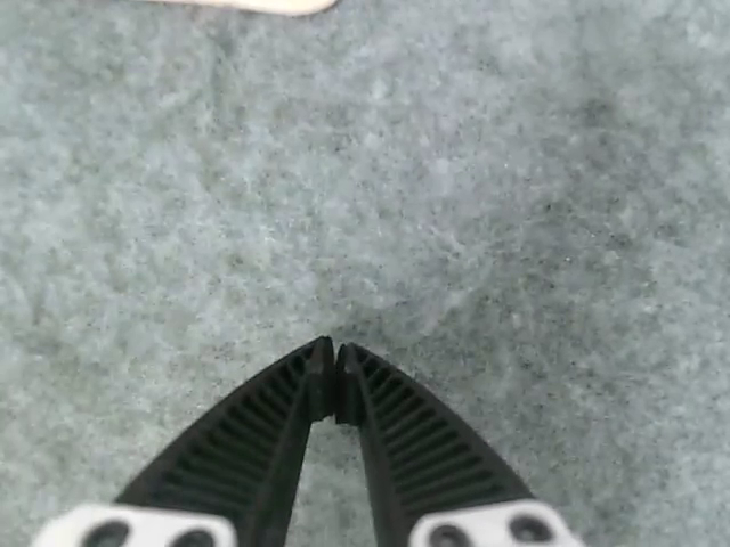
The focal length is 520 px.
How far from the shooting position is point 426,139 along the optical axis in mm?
163

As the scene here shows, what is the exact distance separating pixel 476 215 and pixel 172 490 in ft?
0.378

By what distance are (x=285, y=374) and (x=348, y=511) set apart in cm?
6.8

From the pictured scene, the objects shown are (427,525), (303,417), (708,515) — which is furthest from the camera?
(708,515)

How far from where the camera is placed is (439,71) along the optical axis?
0.163m

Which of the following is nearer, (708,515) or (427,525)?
(427,525)

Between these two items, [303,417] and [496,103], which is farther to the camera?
[496,103]

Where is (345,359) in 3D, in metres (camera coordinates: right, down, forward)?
(-0.004, 0.022, 0.126)

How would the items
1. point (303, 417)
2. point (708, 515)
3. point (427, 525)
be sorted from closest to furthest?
point (427, 525) < point (303, 417) < point (708, 515)

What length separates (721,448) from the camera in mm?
158

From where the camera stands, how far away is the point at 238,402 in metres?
0.104

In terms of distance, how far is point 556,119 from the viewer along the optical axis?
6.38 inches

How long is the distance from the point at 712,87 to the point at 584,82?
4.0 centimetres

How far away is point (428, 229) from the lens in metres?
0.162

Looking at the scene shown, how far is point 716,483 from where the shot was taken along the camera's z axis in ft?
0.516

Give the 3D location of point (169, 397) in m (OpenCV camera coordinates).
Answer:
(-0.059, 0.040, 0.162)

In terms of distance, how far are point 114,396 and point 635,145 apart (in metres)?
0.180

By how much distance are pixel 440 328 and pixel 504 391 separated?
0.027 meters

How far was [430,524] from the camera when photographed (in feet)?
0.247

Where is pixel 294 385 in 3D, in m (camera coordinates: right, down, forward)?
(-0.015, 0.027, 0.118)

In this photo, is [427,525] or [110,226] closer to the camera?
[427,525]

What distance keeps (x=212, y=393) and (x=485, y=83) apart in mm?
129

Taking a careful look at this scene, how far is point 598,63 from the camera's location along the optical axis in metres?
0.163
